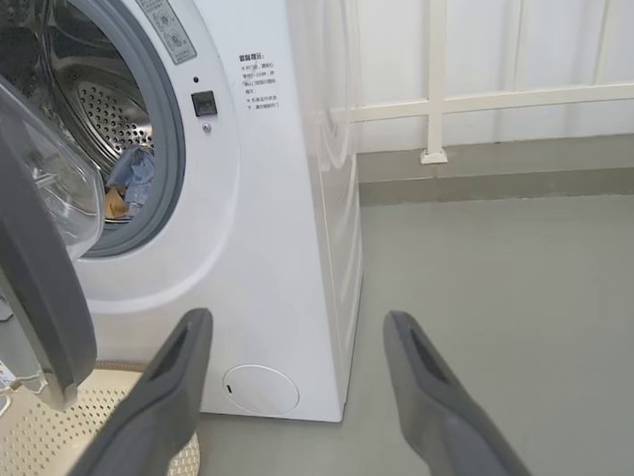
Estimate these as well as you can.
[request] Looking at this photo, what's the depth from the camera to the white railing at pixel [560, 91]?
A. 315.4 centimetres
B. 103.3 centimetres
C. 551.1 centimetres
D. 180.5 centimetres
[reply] B
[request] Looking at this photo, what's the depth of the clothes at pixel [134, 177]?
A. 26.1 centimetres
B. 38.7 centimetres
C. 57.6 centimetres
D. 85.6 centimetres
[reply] C
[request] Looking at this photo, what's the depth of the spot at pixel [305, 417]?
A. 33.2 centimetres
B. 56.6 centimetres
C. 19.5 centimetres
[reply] B
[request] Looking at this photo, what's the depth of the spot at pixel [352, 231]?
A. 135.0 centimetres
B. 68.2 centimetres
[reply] B
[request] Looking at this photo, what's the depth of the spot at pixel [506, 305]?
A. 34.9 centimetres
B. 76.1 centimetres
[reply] B
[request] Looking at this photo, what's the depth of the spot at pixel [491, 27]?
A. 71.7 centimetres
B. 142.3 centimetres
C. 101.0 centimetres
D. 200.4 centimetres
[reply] C
